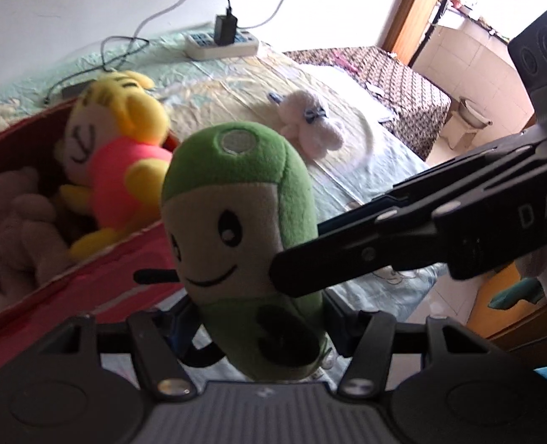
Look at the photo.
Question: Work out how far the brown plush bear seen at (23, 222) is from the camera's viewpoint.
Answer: Estimated at 210 mm.

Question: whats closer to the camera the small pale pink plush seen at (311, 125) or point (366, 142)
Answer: The small pale pink plush seen at (311, 125) is closest.

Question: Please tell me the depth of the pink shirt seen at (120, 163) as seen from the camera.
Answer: It's 223 mm away.

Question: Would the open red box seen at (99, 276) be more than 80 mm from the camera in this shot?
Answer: Yes.

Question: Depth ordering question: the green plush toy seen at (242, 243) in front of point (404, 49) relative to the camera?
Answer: Yes.

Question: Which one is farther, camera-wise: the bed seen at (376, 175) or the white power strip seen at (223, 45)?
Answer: The white power strip, I'd say.

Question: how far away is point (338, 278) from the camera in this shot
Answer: About 97 mm from the camera.

